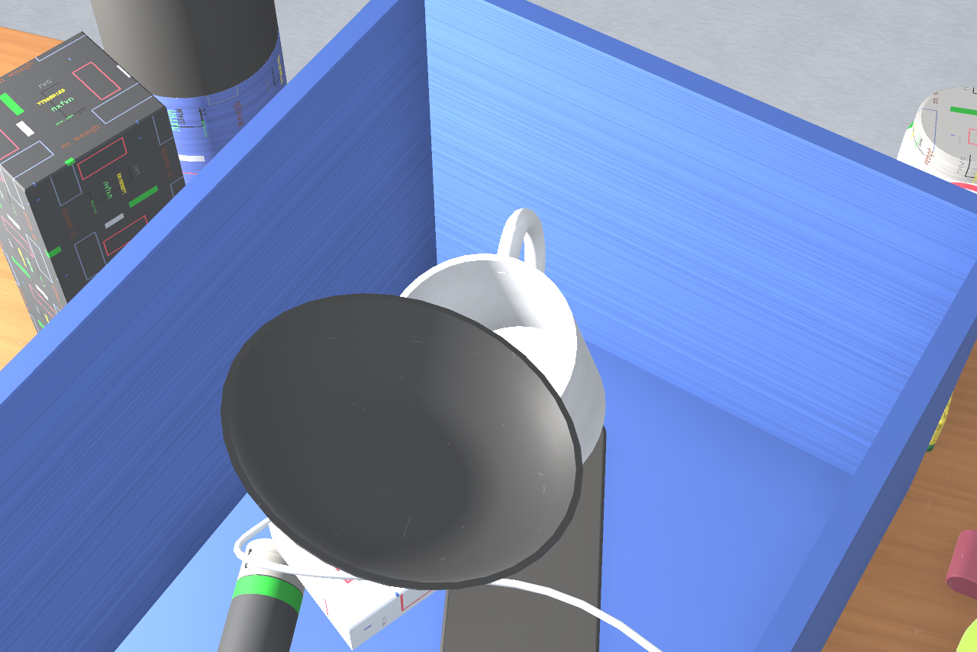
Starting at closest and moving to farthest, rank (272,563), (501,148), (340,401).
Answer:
(340,401), (272,563), (501,148)

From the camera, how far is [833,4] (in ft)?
7.096

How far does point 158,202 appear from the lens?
71.9cm

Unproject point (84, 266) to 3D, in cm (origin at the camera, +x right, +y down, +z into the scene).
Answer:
(-19.1, -2.8, 71.0)

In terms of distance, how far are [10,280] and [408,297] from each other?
1.055 feet

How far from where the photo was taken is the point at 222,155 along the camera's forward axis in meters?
0.629

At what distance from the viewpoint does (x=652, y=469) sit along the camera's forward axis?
0.790 m

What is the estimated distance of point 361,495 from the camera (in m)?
0.590

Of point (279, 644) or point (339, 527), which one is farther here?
point (279, 644)

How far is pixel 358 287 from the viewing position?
2.588 ft

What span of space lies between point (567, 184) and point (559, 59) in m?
0.081

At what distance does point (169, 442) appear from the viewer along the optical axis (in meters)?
0.684

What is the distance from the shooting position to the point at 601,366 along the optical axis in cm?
82.9

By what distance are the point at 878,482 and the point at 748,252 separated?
0.193 metres

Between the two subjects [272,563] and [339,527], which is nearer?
[339,527]

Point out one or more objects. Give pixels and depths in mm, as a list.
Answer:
- bowl (401, 442): 614 mm

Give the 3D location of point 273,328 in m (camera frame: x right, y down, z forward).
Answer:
(-0.085, 0.001, 0.598)

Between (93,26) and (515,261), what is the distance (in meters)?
1.646
